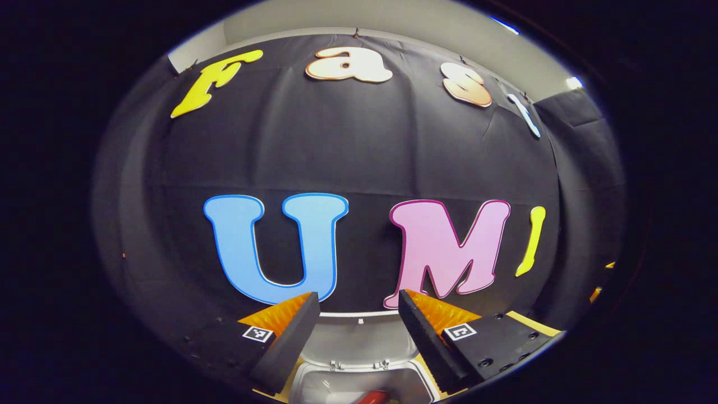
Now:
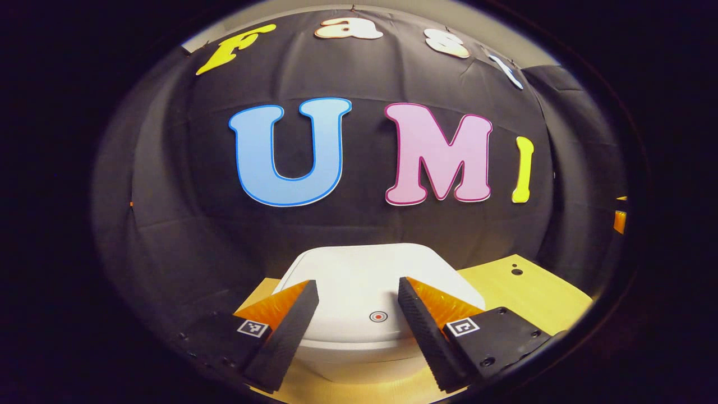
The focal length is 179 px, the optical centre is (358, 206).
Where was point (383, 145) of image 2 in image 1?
[384, 254]
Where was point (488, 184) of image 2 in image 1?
[493, 273]
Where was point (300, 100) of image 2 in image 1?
[283, 192]
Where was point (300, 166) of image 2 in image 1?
[290, 274]
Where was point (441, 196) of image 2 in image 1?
[442, 295]
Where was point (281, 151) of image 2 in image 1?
[267, 255]
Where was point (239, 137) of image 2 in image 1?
[216, 230]
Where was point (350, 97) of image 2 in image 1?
[346, 193]
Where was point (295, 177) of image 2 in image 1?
[286, 284]
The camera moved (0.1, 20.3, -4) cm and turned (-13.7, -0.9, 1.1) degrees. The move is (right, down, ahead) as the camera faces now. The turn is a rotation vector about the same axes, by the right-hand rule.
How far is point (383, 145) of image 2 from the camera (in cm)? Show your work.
Same point in image 1: (384, 254)
Lens distortion: too large to triangulate
Depth by eye ≈ 42.3 cm
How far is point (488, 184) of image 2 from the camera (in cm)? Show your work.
Same point in image 1: (493, 273)
Lens distortion: too large to triangulate
Depth by eye ≈ 46.7 cm
